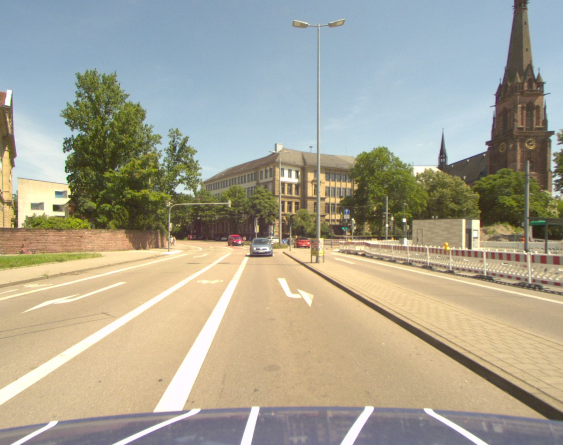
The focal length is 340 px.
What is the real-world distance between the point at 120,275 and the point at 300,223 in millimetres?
64436

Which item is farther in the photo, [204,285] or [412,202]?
[412,202]

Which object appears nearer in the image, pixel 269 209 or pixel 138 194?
pixel 138 194

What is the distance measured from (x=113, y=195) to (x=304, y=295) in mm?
33769

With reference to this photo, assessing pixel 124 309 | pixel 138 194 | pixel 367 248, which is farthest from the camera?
pixel 138 194

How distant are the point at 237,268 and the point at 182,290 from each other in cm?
703

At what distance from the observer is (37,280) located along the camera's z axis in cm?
1247

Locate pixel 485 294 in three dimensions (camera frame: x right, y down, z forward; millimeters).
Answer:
(5656, 2034, 9808)

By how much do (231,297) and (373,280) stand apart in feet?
15.5

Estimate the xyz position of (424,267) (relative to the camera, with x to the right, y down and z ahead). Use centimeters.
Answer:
(714, 229, 1760)

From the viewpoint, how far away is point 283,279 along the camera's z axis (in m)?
12.6

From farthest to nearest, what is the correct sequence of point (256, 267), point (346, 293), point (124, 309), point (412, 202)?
point (412, 202)
point (256, 267)
point (346, 293)
point (124, 309)

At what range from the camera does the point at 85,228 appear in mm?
31161

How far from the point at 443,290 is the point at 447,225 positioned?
1672 centimetres

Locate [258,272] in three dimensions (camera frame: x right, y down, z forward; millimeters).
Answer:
(-1155, 2330, 15475)

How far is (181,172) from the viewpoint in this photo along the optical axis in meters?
43.6

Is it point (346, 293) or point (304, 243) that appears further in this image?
point (304, 243)

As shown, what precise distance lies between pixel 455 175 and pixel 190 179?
60749mm

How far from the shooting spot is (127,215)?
35601 millimetres

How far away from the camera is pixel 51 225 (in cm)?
2874

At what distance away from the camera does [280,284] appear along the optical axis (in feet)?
37.1

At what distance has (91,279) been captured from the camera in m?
13.8

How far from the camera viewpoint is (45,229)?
90.9 feet
